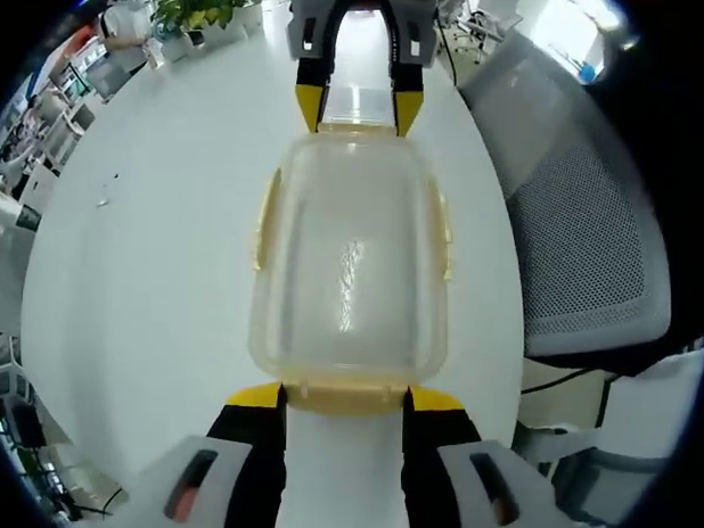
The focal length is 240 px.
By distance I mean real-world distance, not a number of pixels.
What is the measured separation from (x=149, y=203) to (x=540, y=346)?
496 mm

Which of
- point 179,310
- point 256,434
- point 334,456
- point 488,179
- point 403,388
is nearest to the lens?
point 256,434

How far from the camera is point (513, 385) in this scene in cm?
17.8

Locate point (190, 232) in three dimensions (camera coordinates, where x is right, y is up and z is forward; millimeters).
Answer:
(-174, 36, 218)

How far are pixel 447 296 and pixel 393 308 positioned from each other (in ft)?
0.207

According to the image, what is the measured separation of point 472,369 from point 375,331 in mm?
105

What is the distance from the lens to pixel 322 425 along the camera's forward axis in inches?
6.60

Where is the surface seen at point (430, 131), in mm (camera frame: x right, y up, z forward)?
(102, 174, 269)

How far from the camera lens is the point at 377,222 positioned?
0.656 feet

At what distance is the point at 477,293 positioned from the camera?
206 mm

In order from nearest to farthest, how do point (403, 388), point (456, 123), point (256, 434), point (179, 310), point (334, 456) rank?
point (256, 434) < point (403, 388) < point (334, 456) < point (179, 310) < point (456, 123)

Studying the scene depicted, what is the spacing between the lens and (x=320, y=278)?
0.593 feet

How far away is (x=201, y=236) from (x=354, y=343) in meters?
0.190

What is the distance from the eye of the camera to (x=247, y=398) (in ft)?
0.273

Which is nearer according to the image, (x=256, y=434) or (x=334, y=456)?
(x=256, y=434)

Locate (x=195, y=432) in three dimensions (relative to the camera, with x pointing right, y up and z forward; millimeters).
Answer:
(-154, -164, 155)

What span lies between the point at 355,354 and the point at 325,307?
0.040m

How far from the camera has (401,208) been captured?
20.8cm

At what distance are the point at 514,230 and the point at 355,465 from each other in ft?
1.028

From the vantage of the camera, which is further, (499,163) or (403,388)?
(499,163)

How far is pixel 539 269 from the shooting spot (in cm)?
21.0

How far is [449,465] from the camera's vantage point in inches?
1.81

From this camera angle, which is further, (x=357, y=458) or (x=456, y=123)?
(x=456, y=123)
